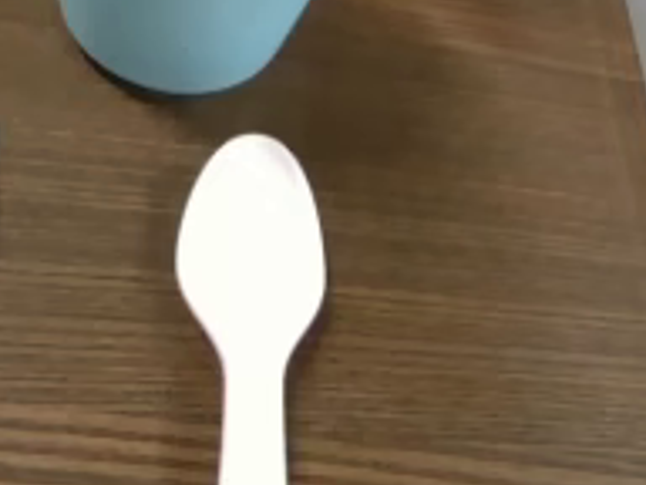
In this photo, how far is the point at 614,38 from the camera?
0.325 metres

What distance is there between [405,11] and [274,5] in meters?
0.077

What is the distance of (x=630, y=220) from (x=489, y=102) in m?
0.050

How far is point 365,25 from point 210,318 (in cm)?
10.6

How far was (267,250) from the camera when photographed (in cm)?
24.5

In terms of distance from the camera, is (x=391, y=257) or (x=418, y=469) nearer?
(x=418, y=469)

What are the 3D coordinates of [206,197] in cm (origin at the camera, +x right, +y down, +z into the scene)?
(-2.6, -1.1, 24.9)

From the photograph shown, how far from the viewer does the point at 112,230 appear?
24.6 cm

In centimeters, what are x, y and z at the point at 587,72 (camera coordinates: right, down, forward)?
(7.8, -5.0, 31.3)

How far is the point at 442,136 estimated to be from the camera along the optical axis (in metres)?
0.286

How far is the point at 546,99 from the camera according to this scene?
11.96 inches

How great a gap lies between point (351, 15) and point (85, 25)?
7.8cm

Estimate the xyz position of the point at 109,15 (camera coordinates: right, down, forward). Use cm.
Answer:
(-4.7, -5.1, 24.5)

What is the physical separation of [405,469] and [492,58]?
0.127 m

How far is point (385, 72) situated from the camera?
29.1cm

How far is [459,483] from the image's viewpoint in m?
0.236

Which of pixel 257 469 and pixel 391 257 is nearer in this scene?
pixel 257 469

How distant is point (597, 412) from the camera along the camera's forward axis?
0.255 metres

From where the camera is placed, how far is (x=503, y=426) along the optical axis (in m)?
0.247

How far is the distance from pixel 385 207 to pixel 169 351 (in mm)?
67
